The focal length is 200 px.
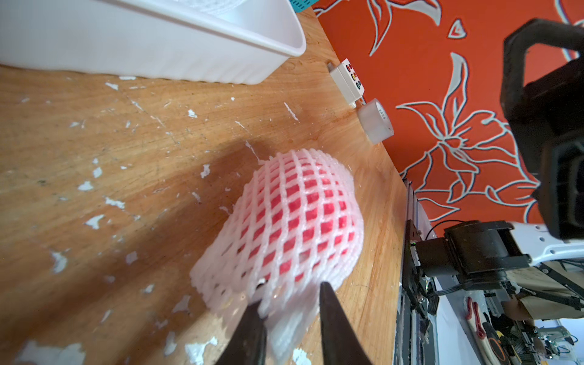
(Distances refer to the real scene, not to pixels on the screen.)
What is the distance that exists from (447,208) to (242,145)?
70.2 cm

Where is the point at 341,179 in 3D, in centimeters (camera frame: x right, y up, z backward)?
(2.9, -0.1, -12.9)

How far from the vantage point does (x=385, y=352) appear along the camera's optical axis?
0.227 m

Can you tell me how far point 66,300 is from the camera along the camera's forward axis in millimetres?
82

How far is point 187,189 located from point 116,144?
43 mm

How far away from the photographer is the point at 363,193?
351 mm

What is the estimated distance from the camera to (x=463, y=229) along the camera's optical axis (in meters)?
0.349

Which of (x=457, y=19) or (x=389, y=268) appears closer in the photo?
(x=389, y=268)

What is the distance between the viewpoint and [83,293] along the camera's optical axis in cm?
8.6

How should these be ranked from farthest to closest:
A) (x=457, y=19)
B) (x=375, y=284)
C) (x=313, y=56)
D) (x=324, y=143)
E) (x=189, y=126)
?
(x=457, y=19) → (x=313, y=56) → (x=324, y=143) → (x=375, y=284) → (x=189, y=126)

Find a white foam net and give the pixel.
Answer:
[293,217]

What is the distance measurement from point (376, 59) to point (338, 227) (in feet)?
2.121

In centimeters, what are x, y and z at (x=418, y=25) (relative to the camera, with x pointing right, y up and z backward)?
(32.2, 37.0, -53.2)

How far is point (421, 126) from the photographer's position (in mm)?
601

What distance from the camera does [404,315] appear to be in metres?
0.299

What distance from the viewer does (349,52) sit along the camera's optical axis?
24.78 inches

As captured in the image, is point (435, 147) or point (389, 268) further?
point (435, 147)

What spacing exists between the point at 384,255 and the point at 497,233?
18.8cm
